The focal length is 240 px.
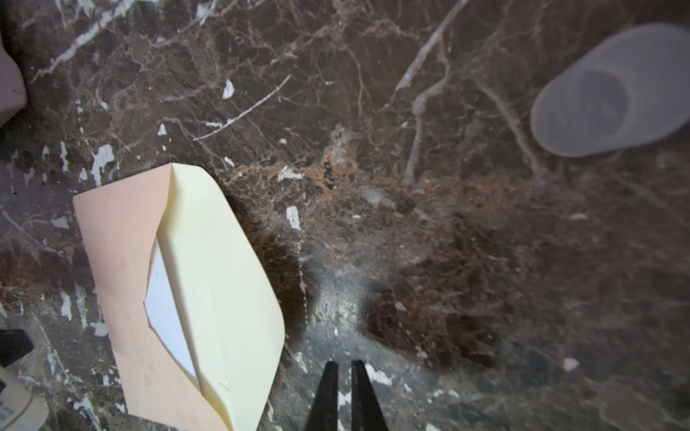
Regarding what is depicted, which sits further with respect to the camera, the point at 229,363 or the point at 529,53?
the point at 229,363

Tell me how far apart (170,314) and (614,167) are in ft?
0.729

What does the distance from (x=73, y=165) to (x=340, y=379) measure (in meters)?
0.227

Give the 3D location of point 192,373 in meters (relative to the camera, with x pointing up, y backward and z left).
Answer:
(-0.094, -0.154, 0.096)

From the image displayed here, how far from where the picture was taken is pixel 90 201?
171 mm

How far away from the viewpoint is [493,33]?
8.2 centimetres

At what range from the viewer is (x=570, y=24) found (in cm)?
7.5

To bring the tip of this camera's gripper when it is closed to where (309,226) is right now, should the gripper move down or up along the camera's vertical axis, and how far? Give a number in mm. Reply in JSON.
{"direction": "up", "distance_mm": 46}

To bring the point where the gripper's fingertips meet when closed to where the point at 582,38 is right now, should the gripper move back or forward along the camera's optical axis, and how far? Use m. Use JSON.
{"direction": "back", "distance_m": 0.019}

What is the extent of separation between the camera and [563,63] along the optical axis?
0.077 meters

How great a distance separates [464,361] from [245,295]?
0.355 ft

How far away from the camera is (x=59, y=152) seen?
17.6 centimetres

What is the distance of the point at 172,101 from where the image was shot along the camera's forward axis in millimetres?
134

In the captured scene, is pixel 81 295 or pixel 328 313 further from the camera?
pixel 81 295

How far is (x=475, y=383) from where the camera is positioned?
9.9cm

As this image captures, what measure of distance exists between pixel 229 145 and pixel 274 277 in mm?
68

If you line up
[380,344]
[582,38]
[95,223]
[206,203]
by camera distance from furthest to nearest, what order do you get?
[95,223] > [206,203] > [380,344] > [582,38]

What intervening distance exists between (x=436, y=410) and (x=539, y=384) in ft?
0.137

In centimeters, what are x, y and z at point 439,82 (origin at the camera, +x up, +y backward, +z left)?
(4.7, -9.0, -3.6)

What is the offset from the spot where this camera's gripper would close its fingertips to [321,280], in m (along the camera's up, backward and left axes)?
(0.021, -0.022, 0.009)

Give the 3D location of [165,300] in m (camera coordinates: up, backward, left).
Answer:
(-0.050, -0.154, 0.113)

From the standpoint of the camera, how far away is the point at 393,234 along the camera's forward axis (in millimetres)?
103

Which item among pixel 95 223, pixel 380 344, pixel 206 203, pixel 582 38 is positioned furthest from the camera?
pixel 95 223

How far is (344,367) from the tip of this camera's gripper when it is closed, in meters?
0.031

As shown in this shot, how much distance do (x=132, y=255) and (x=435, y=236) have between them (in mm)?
189

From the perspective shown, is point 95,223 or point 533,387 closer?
point 533,387

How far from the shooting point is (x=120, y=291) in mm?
170
